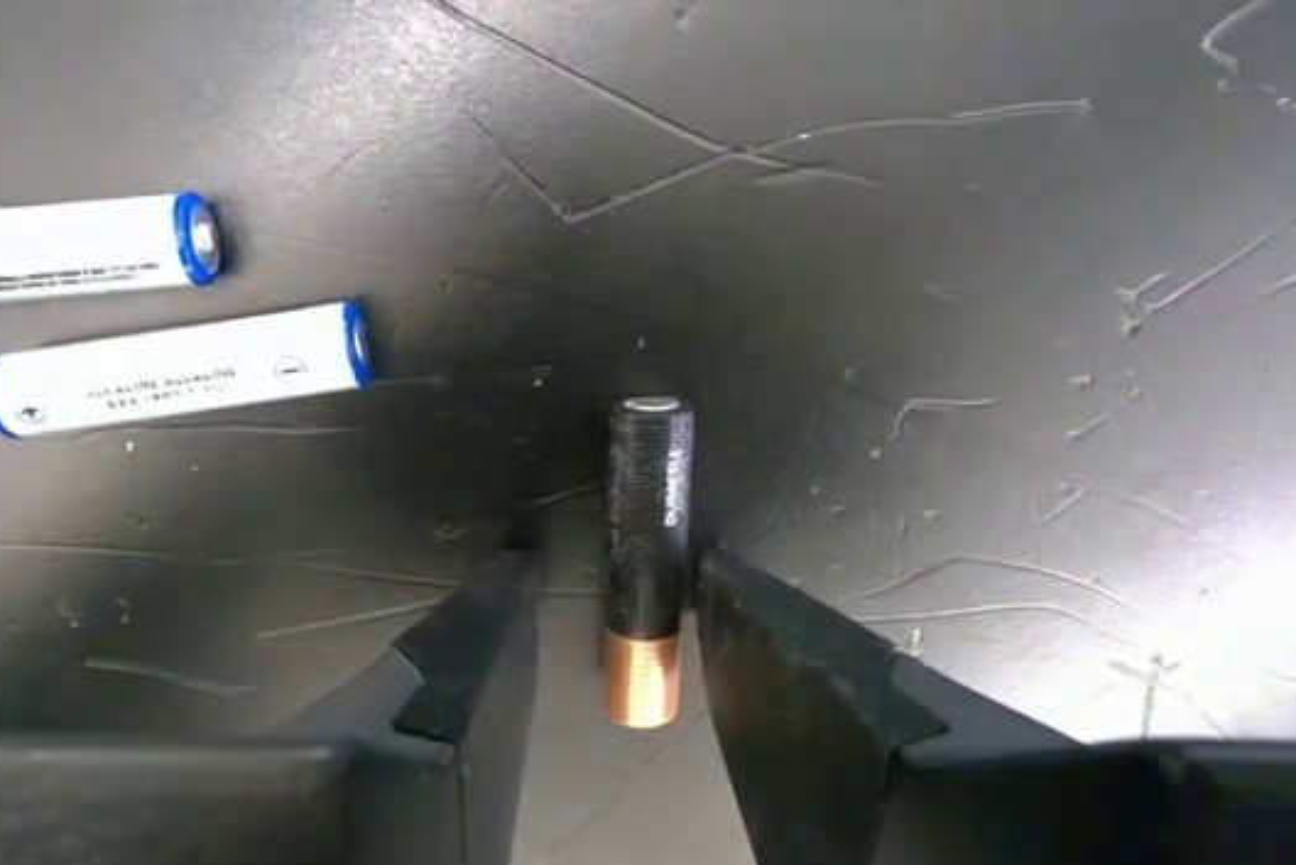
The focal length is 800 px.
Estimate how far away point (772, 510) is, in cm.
11.1
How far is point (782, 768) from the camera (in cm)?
7.4
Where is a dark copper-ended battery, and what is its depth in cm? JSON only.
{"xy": [648, 427], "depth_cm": 10.1}
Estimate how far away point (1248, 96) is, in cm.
9.7
